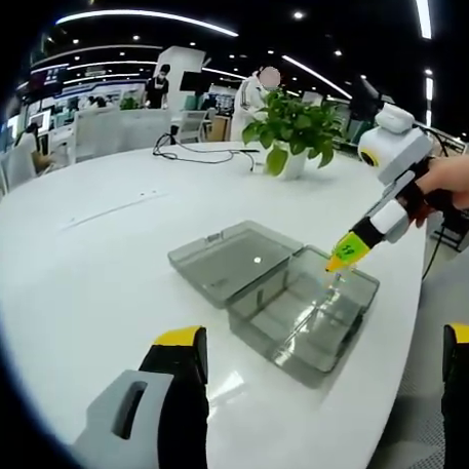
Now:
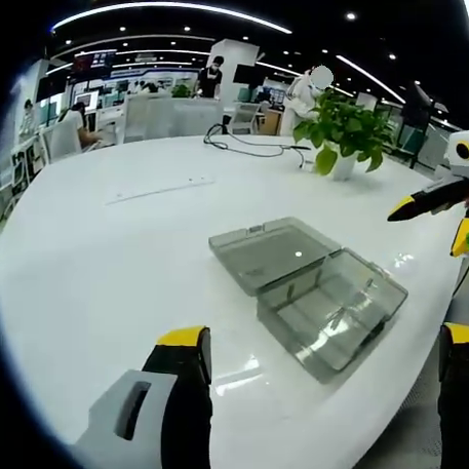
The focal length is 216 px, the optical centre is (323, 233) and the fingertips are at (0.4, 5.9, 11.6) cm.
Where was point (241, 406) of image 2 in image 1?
[230, 420]
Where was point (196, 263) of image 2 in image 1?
[158, 280]
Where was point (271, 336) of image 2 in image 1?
[248, 347]
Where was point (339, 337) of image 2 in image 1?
[318, 337]
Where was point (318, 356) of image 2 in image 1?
[301, 360]
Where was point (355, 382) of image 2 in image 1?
[344, 380]
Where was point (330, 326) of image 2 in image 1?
[307, 328]
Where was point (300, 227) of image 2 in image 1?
[258, 230]
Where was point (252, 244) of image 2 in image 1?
[213, 254]
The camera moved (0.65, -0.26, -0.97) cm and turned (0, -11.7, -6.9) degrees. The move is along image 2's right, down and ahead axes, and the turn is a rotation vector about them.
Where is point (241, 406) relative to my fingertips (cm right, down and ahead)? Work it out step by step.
Match in image 1: (230, 420)
Lens distortion: too large to triangulate
Estimated depth ~ 13.6 cm
Right of the camera ~ -7.2 cm
Down from the camera ~ 15.3 cm
From the fingertips = (right, down, depth) - fingertips = (-7.2, 15.3, 13.6) - (0.4, 5.9, 11.6) = (-7.6, 9.4, 2.0) cm
Is that point where the fingertips would close? no
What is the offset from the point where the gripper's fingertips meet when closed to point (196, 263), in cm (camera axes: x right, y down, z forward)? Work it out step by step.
Match in image 1: (158, 280)
Lens distortion: too large to triangulate
Estimated depth ~ 26.1 cm
Right of the camera ~ -17.5 cm
Down from the camera ~ 4.1 cm
From the fingertips = (right, down, depth) - fingertips = (-17.5, 4.1, 26.1) - (0.4, 5.9, 11.6) = (-17.9, -1.8, 14.5) cm
Is that point where the fingertips would close? no
